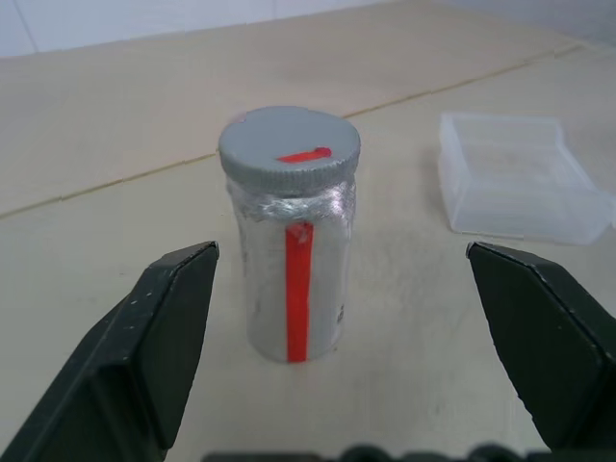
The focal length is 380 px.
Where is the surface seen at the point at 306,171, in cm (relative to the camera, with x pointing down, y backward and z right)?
(-1.8, -11.6, -0.1)

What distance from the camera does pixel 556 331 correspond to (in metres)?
0.068

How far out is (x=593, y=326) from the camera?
0.205 ft

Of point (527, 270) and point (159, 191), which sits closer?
point (527, 270)

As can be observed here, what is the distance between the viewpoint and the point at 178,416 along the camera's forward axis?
74 mm

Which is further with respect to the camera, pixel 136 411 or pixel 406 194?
pixel 406 194

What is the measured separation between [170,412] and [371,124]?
33.0 centimetres

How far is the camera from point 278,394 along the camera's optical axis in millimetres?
167

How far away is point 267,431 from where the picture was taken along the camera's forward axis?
15.5cm

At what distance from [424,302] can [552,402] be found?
13.9 cm

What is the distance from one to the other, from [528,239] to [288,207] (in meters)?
0.197

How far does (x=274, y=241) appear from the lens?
129 mm

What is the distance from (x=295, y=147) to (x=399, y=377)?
0.381ft

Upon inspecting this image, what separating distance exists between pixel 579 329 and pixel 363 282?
0.506ft

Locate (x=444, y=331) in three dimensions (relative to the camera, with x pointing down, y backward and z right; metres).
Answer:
(0.051, -0.193, 0.069)

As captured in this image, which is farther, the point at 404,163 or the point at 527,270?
the point at 404,163

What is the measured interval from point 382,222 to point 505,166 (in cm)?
13.2

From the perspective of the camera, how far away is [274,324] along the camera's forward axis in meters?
0.158

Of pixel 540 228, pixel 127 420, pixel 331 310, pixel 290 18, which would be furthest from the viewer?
pixel 290 18

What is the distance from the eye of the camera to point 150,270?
7.6cm

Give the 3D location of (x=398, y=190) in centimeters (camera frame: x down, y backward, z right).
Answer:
(-3.1, -28.0, 6.7)

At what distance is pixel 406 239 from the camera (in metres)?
0.243

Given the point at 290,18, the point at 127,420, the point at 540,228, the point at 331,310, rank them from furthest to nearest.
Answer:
the point at 290,18 > the point at 540,228 > the point at 331,310 > the point at 127,420
